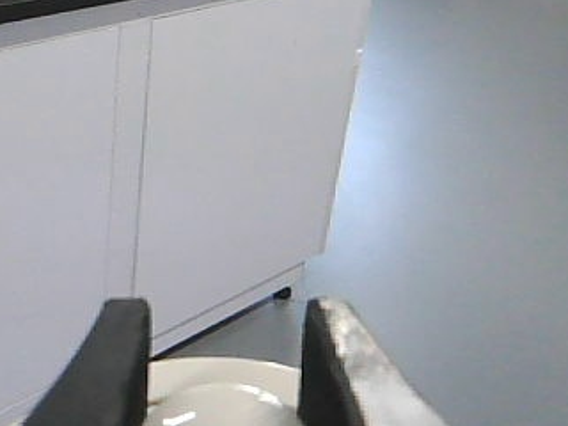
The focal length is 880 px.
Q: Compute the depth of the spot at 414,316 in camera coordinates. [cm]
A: 190
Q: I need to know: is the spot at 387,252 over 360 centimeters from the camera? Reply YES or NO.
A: NO.
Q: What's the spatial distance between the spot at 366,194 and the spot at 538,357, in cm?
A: 65
